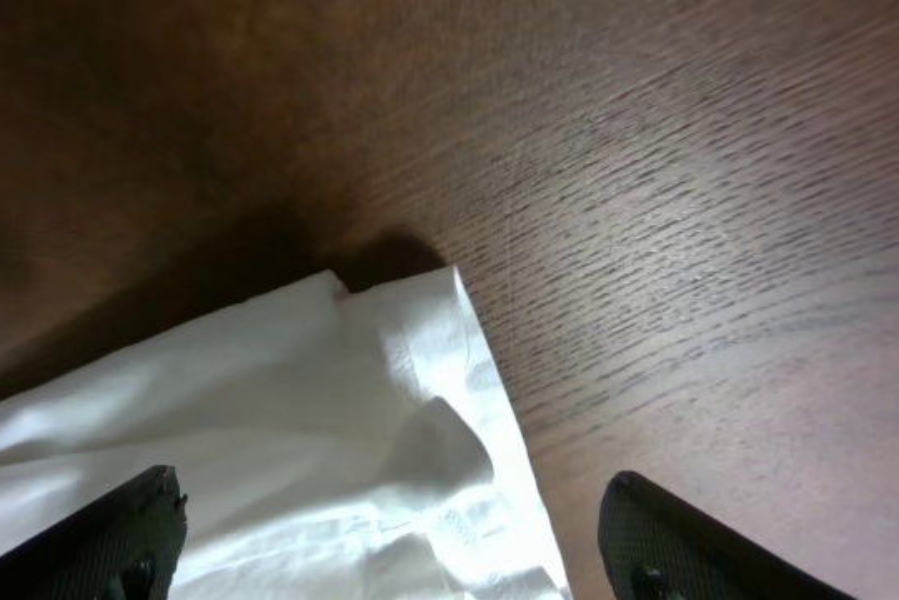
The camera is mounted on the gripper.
whats the distance to the white fabric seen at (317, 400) from the gripper fingers
(in mm) No need to be exact. 51 millimetres
